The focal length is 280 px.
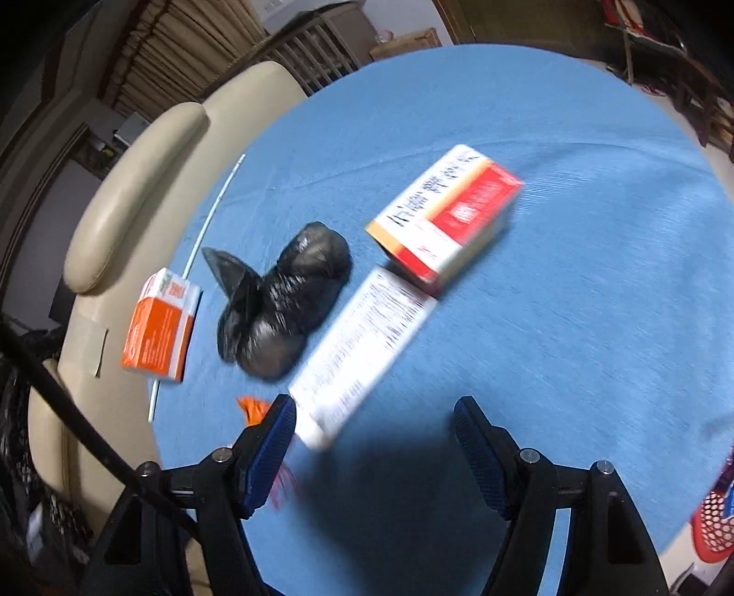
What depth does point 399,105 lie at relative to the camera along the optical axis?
294mm

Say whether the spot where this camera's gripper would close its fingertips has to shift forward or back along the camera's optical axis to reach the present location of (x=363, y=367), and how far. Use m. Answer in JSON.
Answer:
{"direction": "forward", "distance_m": 0.032}

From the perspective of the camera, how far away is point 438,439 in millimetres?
142

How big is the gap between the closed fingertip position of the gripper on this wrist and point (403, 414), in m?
0.037

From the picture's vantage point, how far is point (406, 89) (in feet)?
1.020

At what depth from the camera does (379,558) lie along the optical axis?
4.94 inches

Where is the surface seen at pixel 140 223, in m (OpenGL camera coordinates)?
(-0.493, 0.212, -0.424)

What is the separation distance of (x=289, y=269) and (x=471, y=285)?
11.6 centimetres

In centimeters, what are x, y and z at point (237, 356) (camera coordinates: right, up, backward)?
(-9.6, -2.5, -18.7)

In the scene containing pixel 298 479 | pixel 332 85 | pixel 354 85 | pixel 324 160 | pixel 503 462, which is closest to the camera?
pixel 503 462

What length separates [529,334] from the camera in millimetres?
139

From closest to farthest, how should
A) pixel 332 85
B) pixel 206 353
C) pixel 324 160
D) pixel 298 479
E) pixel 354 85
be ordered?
pixel 298 479 → pixel 206 353 → pixel 324 160 → pixel 354 85 → pixel 332 85

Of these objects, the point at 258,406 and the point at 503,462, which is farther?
the point at 258,406

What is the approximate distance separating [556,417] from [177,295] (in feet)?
1.293

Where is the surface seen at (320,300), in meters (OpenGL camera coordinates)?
(-0.034, 0.015, -0.190)

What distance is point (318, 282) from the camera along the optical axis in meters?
0.184

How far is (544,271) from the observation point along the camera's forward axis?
5.71 inches

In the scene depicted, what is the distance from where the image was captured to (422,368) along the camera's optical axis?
0.530 ft

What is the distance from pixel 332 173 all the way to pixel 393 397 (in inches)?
10.11

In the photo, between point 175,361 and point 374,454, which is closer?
point 374,454

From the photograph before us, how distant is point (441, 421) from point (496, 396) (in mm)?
33

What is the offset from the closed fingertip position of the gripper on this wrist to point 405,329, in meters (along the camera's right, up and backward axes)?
(0.018, 0.032, -0.029)

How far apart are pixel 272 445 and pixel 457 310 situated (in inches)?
4.96

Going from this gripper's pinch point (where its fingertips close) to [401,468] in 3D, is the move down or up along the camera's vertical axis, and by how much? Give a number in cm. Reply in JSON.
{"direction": "down", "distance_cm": 4.6}

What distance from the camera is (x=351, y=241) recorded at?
0.229 meters

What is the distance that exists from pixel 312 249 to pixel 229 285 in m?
0.074
